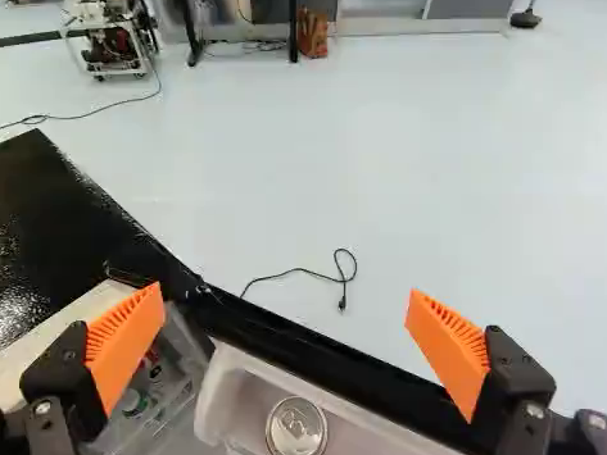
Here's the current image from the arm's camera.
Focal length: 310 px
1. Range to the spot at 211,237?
The spot at 211,237 sits about 136.3 centimeters away.
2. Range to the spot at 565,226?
The spot at 565,226 sits about 146.2 centimeters away.
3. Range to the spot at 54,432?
The spot at 54,432 sits about 9.0 centimeters away.
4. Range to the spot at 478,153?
The spot at 478,153 sits about 183.3 centimeters away.
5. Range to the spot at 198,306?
The spot at 198,306 sits about 27.4 centimeters away.
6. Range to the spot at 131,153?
The spot at 131,153 sits about 178.1 centimeters away.
